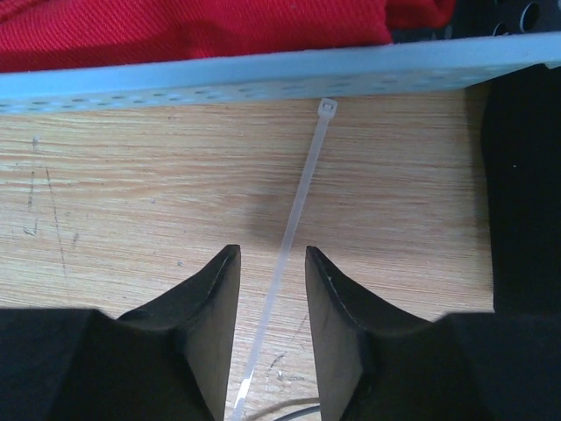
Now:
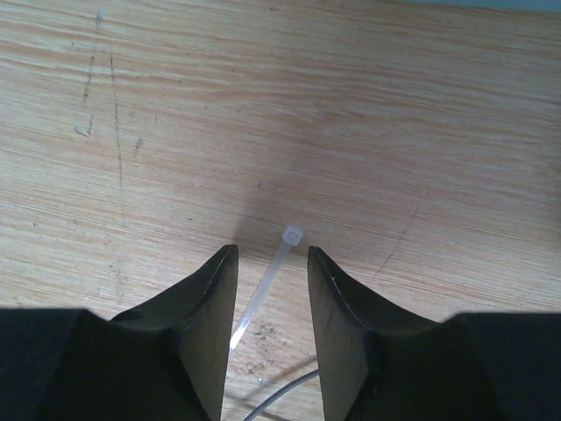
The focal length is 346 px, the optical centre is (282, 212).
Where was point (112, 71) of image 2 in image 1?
[49, 181]
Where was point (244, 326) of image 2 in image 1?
hidden
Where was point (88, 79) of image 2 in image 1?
[30, 189]
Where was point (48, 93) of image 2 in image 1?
[1, 203]
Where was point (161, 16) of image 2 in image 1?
[83, 134]
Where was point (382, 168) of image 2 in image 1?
[284, 239]
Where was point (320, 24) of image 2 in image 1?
[211, 124]
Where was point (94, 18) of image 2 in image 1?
[31, 142]
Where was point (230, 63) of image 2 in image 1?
[142, 165]
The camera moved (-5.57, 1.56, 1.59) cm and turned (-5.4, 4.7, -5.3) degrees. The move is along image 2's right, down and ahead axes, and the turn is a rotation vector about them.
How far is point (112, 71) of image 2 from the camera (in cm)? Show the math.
Same point in image 1: (49, 181)
Lens distortion: small
With the camera's turn undone = (49, 181) rotated by (5.4, -4.7, 5.3) degrees = (7, 120)
Disparity in x = 7 - 112 = -105 px
Pixels from centre = 7 - 282 = -275 px
Depth = (focal length * move right - pixels from centre * move ahead) / disparity = (346 * (-5.57) - (-275) * 1.59) / (-105) = (-1927.22 - (-437.25)) / (-105) = -1489.97 / (-105) = 14.2 cm
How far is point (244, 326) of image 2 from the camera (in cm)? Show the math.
Same point in image 1: hidden, so can't triangulate
Depth by eye: about 16.4 cm
